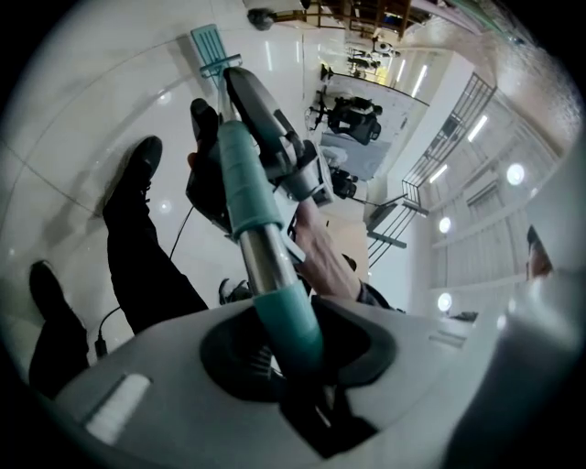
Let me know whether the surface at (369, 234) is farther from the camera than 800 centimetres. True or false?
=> false
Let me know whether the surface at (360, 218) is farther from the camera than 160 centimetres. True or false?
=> true
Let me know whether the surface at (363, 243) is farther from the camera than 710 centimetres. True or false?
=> false
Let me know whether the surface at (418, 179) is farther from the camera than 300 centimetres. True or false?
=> true
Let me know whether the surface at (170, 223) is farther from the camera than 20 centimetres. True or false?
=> true
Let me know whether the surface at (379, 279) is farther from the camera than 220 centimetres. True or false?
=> true
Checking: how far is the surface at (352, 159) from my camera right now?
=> approximately 334 centimetres
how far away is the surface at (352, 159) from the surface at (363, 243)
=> approximately 226 centimetres
